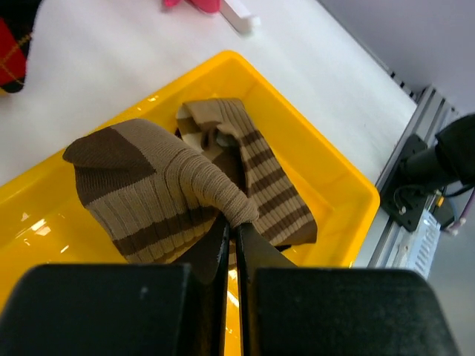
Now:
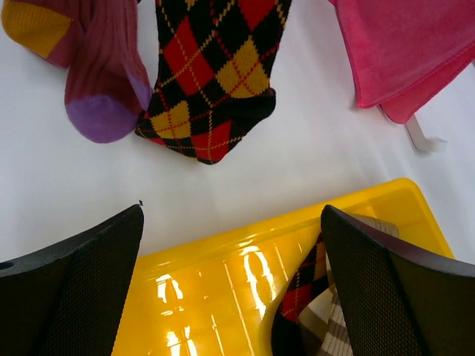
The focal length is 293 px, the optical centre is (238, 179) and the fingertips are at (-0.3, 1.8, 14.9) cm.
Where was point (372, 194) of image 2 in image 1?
[200, 73]
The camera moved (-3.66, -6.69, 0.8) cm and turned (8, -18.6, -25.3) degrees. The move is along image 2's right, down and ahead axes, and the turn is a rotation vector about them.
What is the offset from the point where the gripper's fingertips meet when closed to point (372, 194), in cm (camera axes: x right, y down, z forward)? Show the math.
In image 1: (200, 73)
Lens distortion: small
With the camera's turn undone = (200, 73) rotated by (-8, 18.6, 25.3) degrees = (333, 129)
Shift in y = 129 - 194 = -65 px
Pixels from centre = 129 - 179 = -50 px
Depth = (focal length * move down - pixels from centre * move ahead) / shift = (293 * (-6.69) - (-50) * 0.8) / (-65) = (-1960.17 - (-40)) / (-65) = -1920.17 / (-65) = 29.5 cm
Right of the camera ~ 13.7 cm
Down from the camera ~ 1.5 cm
Offset = (right, down, depth) - fingertips = (13.7, 1.5, 29.5) - (-0.3, 1.8, 14.9) = (14.0, -0.3, 14.6) cm
Between the fingers? no
